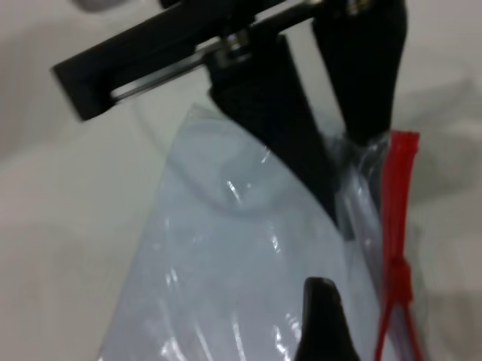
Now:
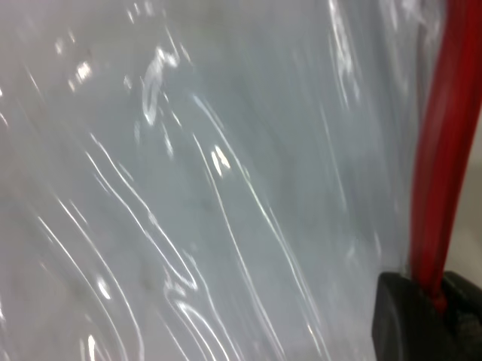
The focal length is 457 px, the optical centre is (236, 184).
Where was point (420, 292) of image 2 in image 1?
on the gripper
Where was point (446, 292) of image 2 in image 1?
on the gripper
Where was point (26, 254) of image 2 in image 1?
out of view
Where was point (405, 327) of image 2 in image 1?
on the gripper
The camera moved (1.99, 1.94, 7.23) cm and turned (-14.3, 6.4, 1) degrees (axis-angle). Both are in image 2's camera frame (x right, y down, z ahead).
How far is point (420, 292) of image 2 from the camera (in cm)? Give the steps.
Same point in image 1: it moves with the camera, so can't triangulate
Depth ≈ 11.3 cm
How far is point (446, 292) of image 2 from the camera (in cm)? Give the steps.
Same point in image 1: it moves with the camera, so can't triangulate
Depth ≈ 11.3 cm
